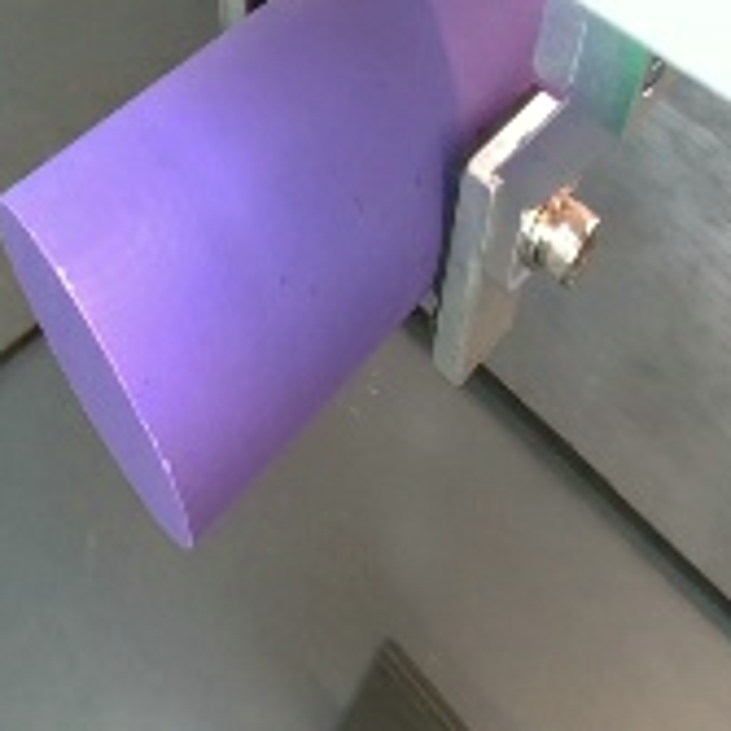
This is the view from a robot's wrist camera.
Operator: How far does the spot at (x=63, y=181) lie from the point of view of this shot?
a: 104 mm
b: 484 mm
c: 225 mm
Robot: a
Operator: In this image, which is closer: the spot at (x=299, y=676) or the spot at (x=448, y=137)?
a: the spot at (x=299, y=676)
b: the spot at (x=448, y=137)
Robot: b
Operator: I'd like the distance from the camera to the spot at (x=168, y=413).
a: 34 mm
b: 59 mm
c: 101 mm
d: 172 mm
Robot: c
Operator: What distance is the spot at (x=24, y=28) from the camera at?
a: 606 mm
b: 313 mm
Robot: b
